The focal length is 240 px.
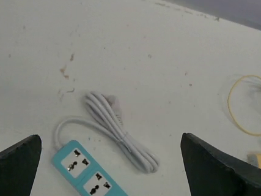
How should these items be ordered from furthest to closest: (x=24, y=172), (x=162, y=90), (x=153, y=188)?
(x=162, y=90), (x=153, y=188), (x=24, y=172)

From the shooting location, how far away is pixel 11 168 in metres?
0.104

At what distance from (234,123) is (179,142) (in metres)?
0.149

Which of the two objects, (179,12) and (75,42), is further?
(179,12)

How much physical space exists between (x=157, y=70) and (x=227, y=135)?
0.202 meters

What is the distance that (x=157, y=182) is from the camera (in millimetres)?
426

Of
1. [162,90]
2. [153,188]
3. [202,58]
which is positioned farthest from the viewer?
[202,58]

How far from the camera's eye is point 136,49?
499 millimetres

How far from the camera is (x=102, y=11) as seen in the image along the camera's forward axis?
500 millimetres

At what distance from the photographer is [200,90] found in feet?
1.712

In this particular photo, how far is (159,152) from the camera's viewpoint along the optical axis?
1.461 feet

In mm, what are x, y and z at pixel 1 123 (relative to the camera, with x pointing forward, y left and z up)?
(368, 203, -40)

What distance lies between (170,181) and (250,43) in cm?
42.6

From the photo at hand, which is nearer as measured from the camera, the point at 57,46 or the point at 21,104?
the point at 21,104

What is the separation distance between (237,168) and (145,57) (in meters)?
0.424

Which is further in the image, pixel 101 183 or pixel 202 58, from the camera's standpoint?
pixel 202 58

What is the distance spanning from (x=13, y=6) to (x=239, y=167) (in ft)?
1.554

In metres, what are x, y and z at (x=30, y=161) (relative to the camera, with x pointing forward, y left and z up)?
(0.128, 0.054, -0.035)

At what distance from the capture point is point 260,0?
0.600m

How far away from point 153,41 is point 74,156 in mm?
298

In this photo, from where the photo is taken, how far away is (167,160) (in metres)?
0.446

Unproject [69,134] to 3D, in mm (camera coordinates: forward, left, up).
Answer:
(398, 103, -61)

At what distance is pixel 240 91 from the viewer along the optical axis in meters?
0.563
